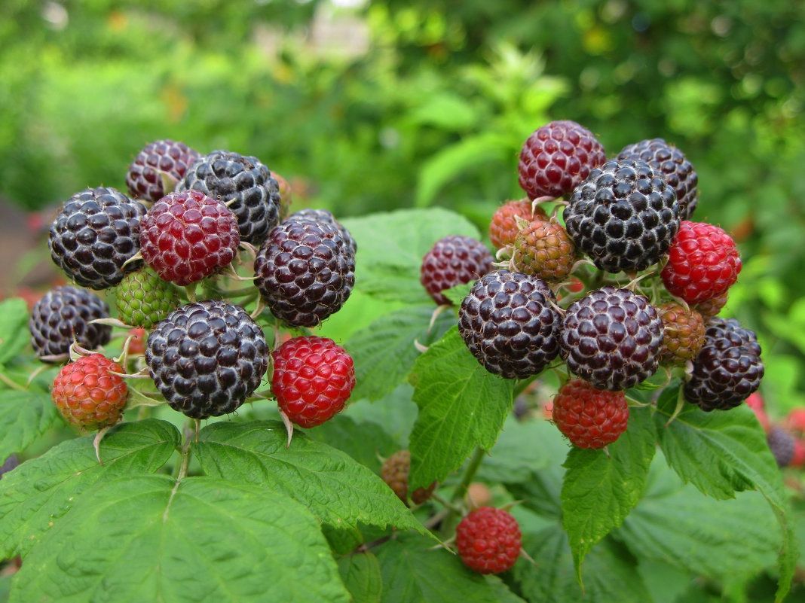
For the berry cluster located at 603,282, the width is 40mm.
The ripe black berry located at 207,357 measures 14mm across.
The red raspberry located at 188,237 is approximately 12mm in width.
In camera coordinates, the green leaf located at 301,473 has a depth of 136mm.
